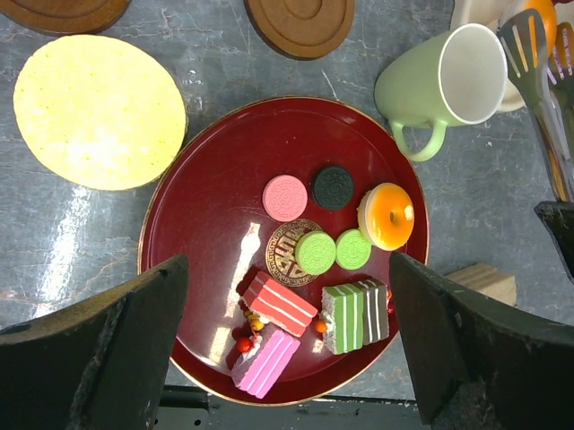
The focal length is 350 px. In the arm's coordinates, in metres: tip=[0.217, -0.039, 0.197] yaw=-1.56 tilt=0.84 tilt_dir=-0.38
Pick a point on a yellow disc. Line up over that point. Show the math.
Yellow disc: at (99, 112)
Spot straight below the gripper: (208, 217)
Offset right in the picture ≈ -0.081 m
Offset up in the picture ≈ 0.081 m
Picture right, in the arm's axes = (cos(yaw), sin(yaw)) = (cos(-1.56), sin(-1.56)) = (0.011, -1.000)
Picture up, in the arm's axes = (-sin(yaw), cos(yaw)) = (1.000, 0.011)
Move = offset right × picture right + offset up × picture up = -0.081 × (0.011, -1.000) + 0.081 × (1.000, 0.011) = (0.080, 0.082) m
Goal = tip + move = (0.217, -0.039) + (0.080, 0.082) = (0.297, 0.043) m
Distance to move = √(0.080² + 0.082²) = 0.115 m
Lined up before moving (within 0.02 m)? 0.115 ≥ 0.02, so no
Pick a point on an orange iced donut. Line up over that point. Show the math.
Orange iced donut: at (387, 216)
Spot straight below the gripper: (208, 217)
Offset right in the picture ≈ 0.174 m
Offset up in the picture ≈ -0.004 m
Picture right, in the arm's axes = (cos(yaw), sin(yaw)) = (cos(-1.56), sin(-1.56)) = (0.011, -1.000)
Picture up, in the arm's axes = (-sin(yaw), cos(yaw)) = (1.000, 0.011)
Move = offset right × picture right + offset up × picture up = 0.174 × (0.011, -1.000) + (-0.004) × (1.000, 0.011) = (-0.002, -0.174) m
Goal = tip + move = (0.217, -0.039) + (-0.002, -0.174) = (0.215, -0.213) m
Distance to move = √((-0.002)² + (-0.174)²) = 0.174 m
Lined up before moving (within 0.02 m)? 0.174 ≥ 0.02, so no
